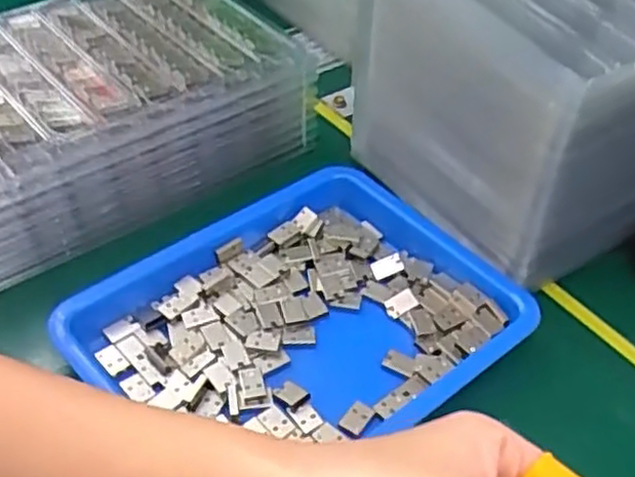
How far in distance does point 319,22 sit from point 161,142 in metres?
0.303

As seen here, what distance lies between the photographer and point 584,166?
0.363 meters

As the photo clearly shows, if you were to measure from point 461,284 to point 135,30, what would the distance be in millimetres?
288

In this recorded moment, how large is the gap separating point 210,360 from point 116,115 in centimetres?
16.3

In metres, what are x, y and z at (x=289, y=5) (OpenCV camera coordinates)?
(-0.025, -0.212, 0.700)

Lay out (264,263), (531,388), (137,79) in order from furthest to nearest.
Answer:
(137,79)
(264,263)
(531,388)

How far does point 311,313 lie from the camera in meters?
0.411

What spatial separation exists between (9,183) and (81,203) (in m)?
0.047

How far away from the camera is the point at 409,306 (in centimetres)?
41.3

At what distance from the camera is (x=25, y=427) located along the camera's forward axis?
270 millimetres

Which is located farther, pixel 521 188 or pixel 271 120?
pixel 271 120

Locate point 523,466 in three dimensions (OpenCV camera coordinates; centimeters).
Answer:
(7.4, 8.2, 25.1)

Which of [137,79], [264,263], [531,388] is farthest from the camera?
[137,79]

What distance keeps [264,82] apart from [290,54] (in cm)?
2.9

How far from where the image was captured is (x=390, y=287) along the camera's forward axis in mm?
424

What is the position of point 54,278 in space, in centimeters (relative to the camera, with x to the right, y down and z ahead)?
(-16.0, 2.5, 44.8)

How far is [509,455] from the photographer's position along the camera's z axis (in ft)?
0.824

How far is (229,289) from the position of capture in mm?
415

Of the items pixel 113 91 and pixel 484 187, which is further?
pixel 113 91

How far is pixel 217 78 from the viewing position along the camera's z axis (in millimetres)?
469

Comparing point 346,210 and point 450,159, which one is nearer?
point 450,159

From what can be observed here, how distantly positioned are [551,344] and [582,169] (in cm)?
10.1

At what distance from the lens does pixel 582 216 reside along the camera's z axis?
395 mm
